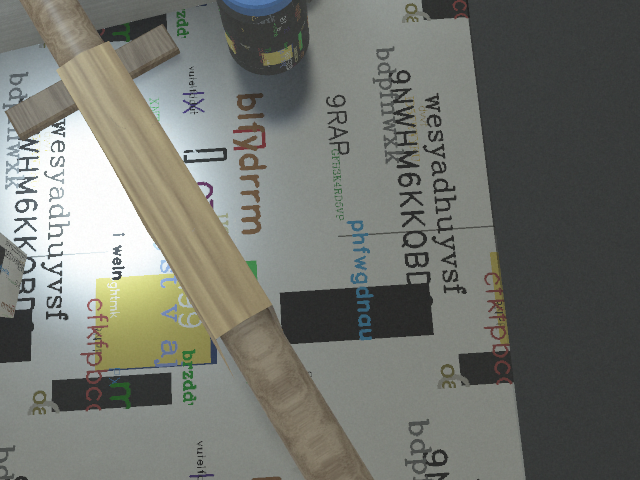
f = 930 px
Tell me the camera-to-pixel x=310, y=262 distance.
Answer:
77.9 centimeters
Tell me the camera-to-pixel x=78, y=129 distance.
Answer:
82.1 centimeters
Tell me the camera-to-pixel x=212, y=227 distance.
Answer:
46.4 centimeters
